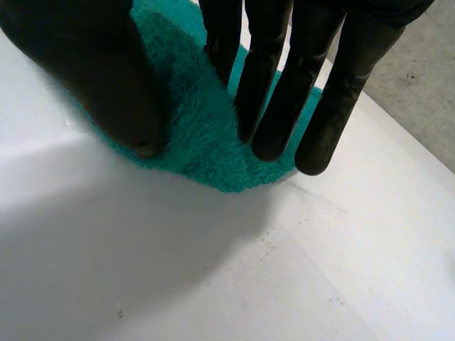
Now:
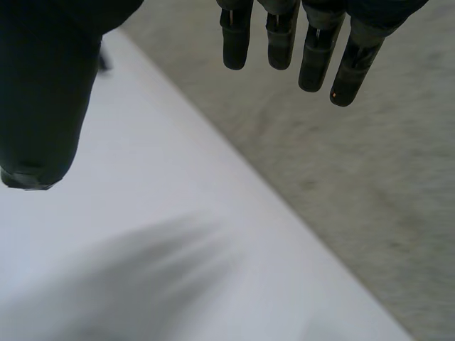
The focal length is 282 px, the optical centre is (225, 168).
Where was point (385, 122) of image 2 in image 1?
out of view
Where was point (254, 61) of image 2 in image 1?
out of view
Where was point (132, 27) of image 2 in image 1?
out of view
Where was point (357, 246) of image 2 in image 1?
out of view
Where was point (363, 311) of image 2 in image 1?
out of view
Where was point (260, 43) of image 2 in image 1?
out of view
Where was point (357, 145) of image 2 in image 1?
out of view
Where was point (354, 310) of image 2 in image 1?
out of view
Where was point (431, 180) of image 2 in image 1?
out of view
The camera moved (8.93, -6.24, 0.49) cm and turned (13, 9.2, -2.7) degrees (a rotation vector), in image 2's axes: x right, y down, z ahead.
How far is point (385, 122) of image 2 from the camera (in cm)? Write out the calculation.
In image 1: out of view, so can't triangulate
Estimated depth ~ 54.5 cm
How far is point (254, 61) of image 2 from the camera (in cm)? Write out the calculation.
In image 1: out of view, so can't triangulate
Estimated depth ~ 67.0 cm
